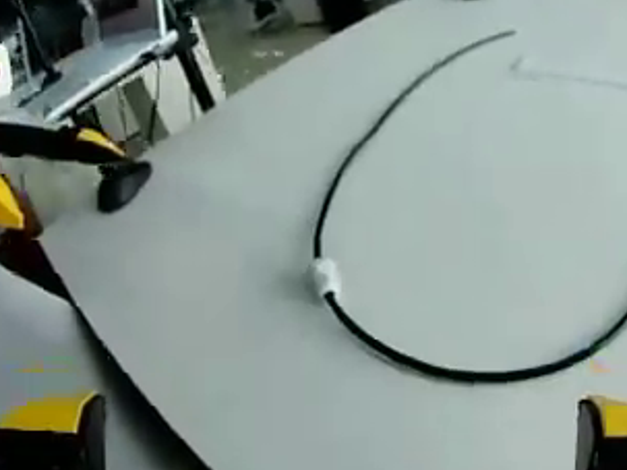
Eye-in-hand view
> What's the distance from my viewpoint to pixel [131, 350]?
Pixel [131, 350] sits 34.7 cm from the camera.
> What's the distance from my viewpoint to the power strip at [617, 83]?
The power strip at [617, 83] sits 42.6 cm from the camera.
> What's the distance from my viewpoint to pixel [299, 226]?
Pixel [299, 226] sits 40.8 cm from the camera.
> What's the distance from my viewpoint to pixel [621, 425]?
Pixel [621, 425] sits 8.0 cm from the camera.
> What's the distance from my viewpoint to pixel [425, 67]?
Pixel [425, 67] sits 61.3 cm from the camera.
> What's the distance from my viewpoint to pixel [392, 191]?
Pixel [392, 191] sits 40.5 cm from the camera.
